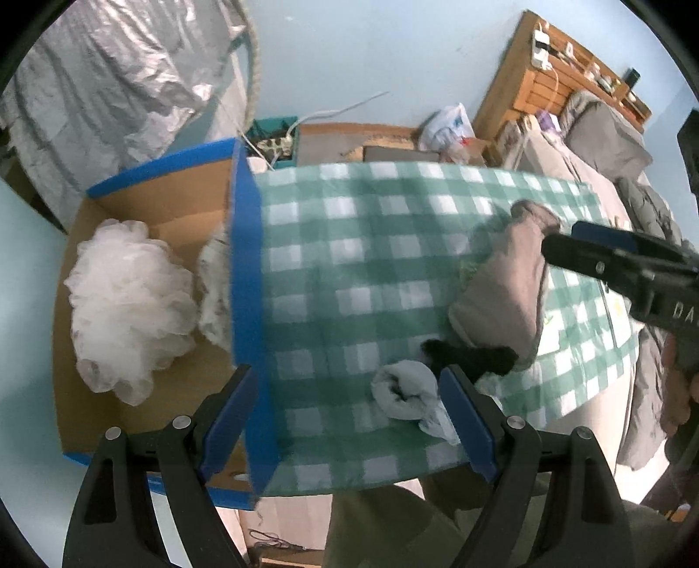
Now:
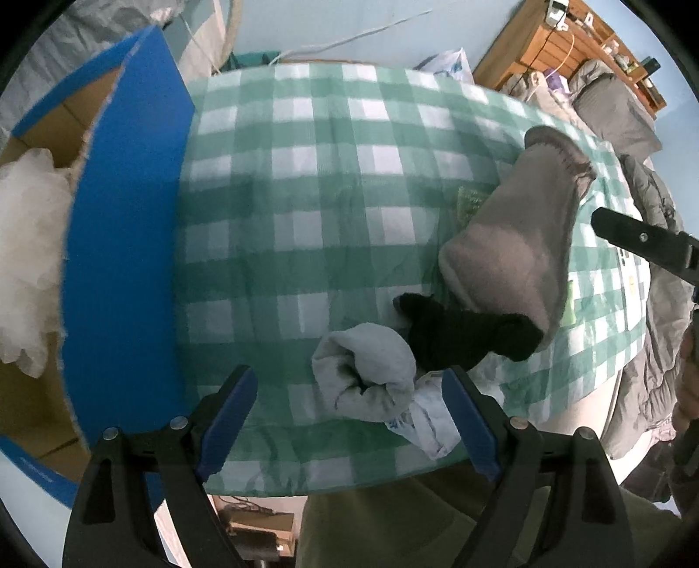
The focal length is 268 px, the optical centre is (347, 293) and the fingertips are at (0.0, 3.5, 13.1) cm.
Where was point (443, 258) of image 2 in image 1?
[451, 314]
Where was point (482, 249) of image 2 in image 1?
[477, 303]
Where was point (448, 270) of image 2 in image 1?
[454, 321]
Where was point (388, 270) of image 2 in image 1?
[415, 325]
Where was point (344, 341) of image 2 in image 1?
[392, 370]
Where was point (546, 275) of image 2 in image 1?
[524, 316]
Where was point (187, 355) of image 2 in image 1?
[276, 388]
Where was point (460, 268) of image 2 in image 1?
[462, 318]
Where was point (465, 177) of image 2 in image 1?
[465, 251]
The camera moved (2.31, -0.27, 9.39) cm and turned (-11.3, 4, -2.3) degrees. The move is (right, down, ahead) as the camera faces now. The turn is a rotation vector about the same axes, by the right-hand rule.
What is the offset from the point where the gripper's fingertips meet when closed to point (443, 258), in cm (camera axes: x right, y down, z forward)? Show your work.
Same point in image 1: (451, 314)
Lens distortion: too large to triangulate
Estimated depth: about 17.7 cm
Right of the camera: about 6.7 cm
Down from the camera: about -2.4 cm
From the fingertips = (right, down, depth) - fingertips = (6.7, -2.4, 17.7) - (0.0, 3.5, 13.1) = (6.7, -5.9, 4.6) cm
Is that point where the fingertips would close? no
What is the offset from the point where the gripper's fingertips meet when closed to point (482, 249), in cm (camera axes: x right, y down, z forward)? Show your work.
Same point in image 1: (477, 303)
Lens distortion: too large to triangulate
Estimated depth: about 16.2 cm
Right of the camera: about 9.1 cm
Down from the camera: about -3.0 cm
From the fingertips = (right, down, depth) - fingertips = (9.1, -3.0, 16.2) - (0.0, 3.5, 13.1) = (9.1, -6.5, 3.1) cm
Is that point where the fingertips would close? no
